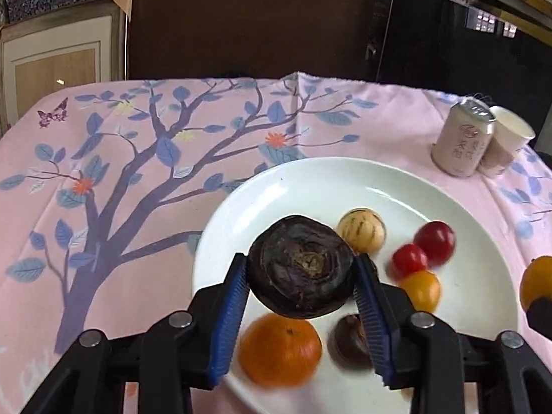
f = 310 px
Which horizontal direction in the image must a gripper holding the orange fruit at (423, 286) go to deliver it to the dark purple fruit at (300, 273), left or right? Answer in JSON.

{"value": "left"}

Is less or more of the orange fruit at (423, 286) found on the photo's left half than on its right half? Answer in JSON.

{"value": "less"}

